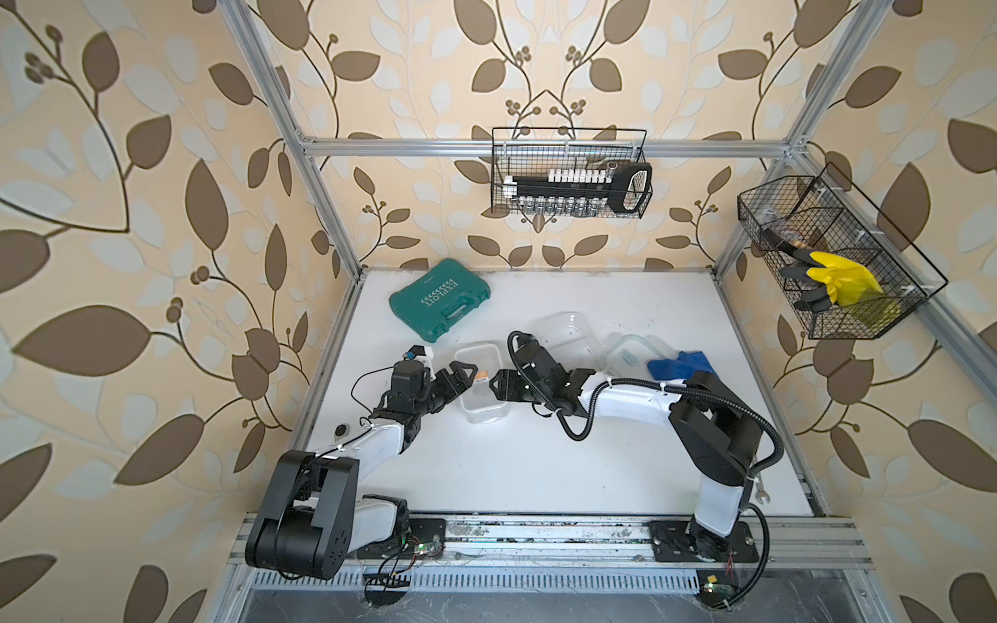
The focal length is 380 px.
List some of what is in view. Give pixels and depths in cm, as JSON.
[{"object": "lunch box lid teal seal", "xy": [631, 353], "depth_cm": 102.7}, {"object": "aluminium front rail", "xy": [469, 542], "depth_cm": 76.3}, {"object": "black socket set holder", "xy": [565, 190], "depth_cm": 86.4}, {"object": "back black wire basket", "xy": [575, 173], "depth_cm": 82.7}, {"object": "green plastic tool case", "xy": [432, 306], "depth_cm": 107.6}]
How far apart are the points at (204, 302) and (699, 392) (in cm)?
82.6
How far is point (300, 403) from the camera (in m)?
0.980
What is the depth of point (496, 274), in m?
1.230
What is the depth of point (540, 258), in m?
1.237
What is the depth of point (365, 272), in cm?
125.2
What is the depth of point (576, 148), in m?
0.923
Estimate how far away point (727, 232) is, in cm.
115.8
